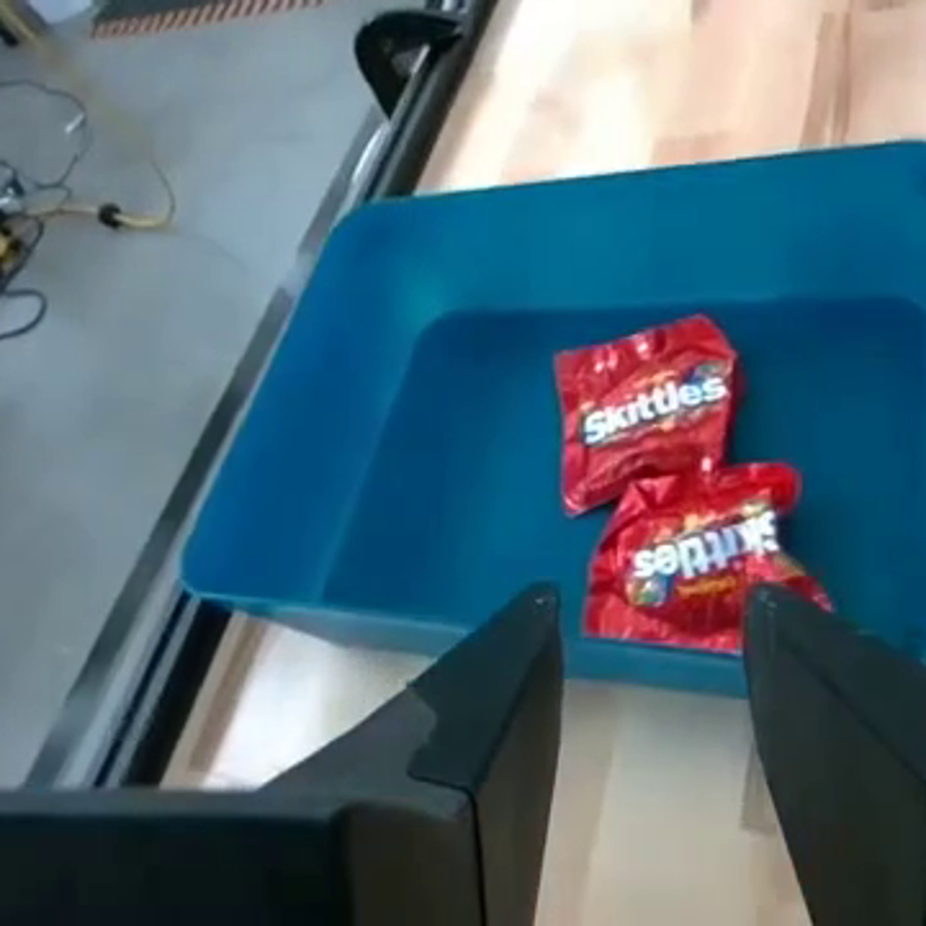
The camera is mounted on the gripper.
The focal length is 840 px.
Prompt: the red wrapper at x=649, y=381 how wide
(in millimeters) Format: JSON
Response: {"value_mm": 70}

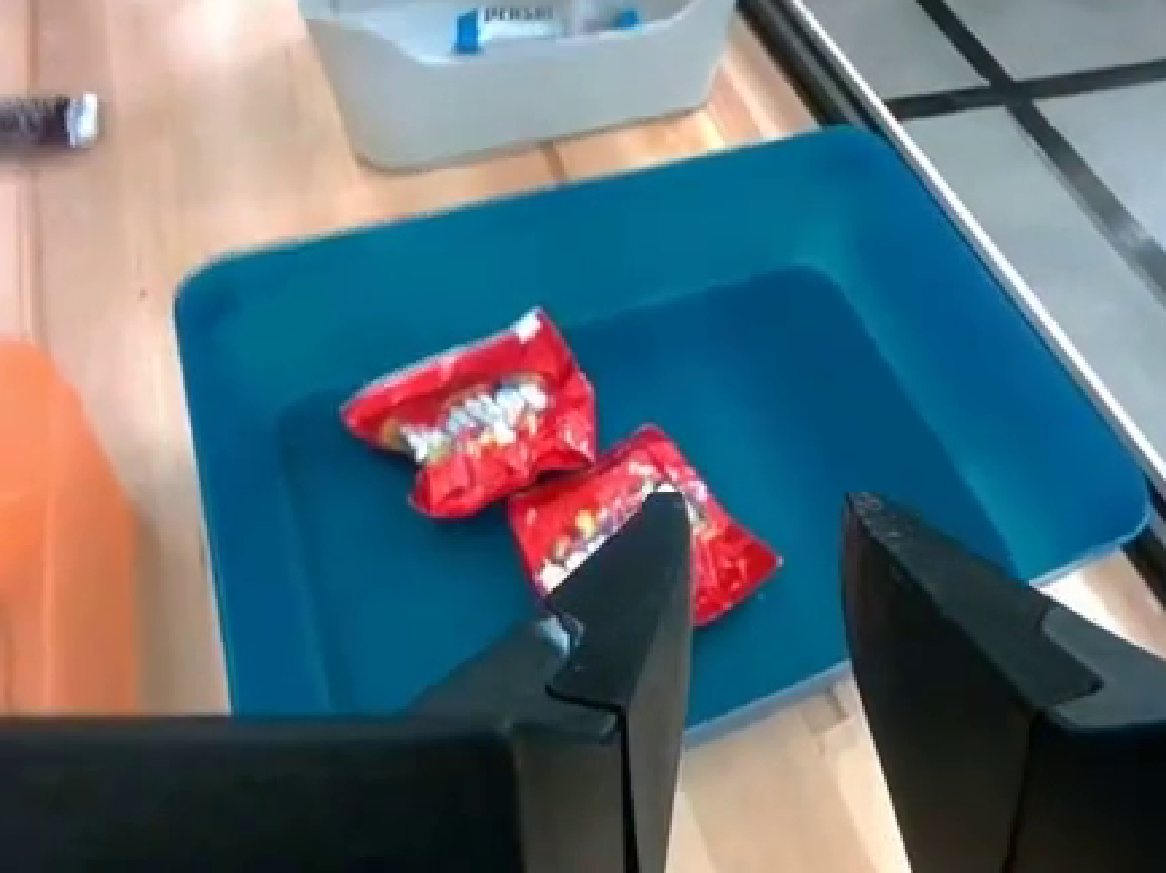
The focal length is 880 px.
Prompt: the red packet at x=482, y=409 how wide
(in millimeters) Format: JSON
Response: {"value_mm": 68}

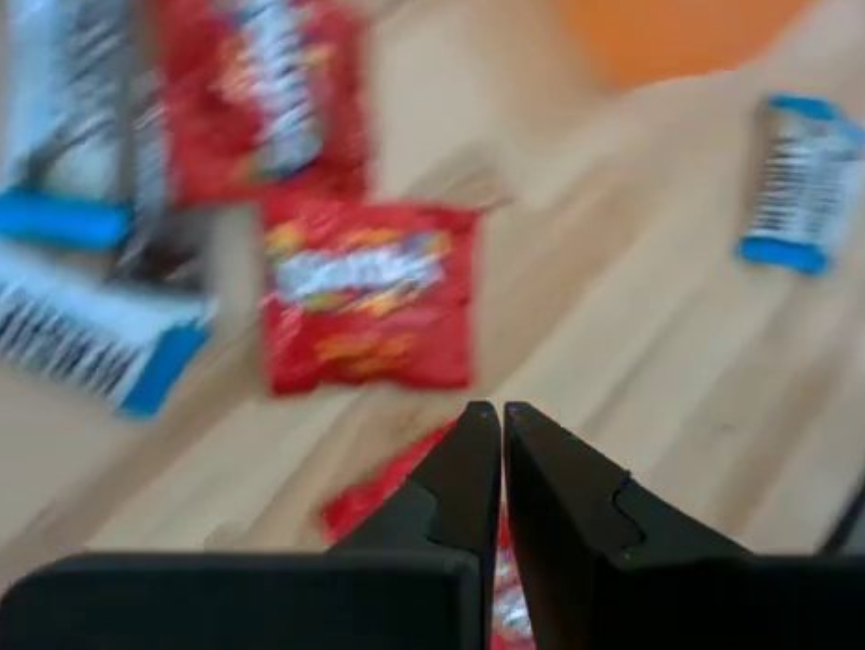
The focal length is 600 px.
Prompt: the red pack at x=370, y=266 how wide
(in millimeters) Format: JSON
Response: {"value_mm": 77}

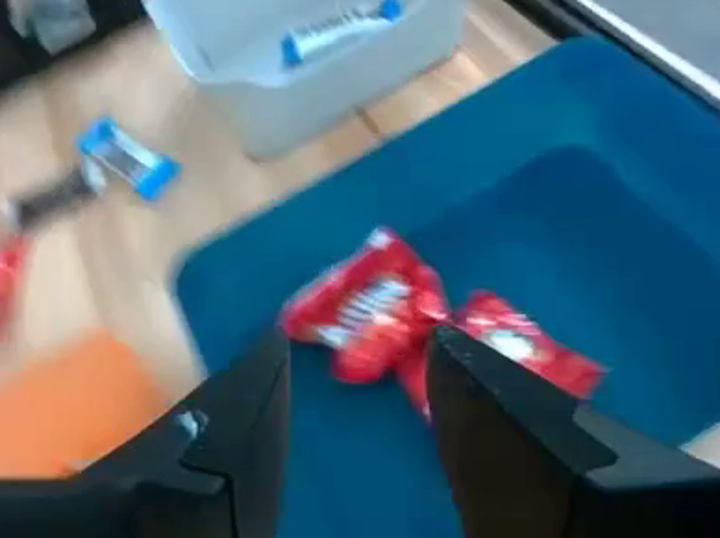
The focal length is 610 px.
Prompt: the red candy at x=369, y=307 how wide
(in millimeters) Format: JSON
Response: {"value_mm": 69}

